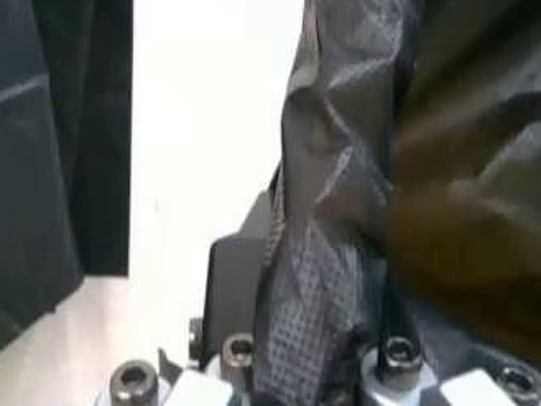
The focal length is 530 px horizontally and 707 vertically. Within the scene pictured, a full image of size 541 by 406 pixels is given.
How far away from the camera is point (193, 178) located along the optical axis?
0.527m

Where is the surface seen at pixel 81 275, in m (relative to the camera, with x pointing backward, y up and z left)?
(-0.411, -0.043, 0.149)

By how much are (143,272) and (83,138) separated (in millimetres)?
137

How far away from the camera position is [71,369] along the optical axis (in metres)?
0.464

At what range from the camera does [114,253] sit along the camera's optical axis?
1.423ft

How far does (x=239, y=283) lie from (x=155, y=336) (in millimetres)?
427

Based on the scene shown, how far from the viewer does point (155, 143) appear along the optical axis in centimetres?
48.9

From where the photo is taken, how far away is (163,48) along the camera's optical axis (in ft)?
1.582

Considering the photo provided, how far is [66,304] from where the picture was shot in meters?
0.455

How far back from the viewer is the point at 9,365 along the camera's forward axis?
421 millimetres

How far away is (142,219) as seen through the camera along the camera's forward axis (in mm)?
493

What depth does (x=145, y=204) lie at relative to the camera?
19.36 inches

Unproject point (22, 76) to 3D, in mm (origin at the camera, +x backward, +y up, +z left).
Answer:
(-364, 66, 174)

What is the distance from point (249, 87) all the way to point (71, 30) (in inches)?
8.85

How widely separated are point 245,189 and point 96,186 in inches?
7.92

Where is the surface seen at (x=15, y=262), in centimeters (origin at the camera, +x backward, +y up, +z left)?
(-36.5, -3.1, 18.0)
